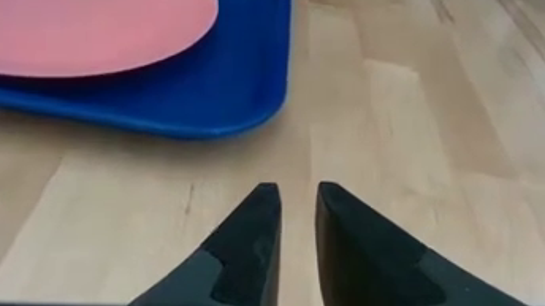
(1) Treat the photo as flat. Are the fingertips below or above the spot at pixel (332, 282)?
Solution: Above.
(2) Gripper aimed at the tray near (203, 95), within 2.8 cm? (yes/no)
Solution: No.
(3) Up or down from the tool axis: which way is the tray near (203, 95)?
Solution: down
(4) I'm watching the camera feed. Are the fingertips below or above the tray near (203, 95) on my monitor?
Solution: Below.
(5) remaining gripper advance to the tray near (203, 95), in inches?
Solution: 10.0
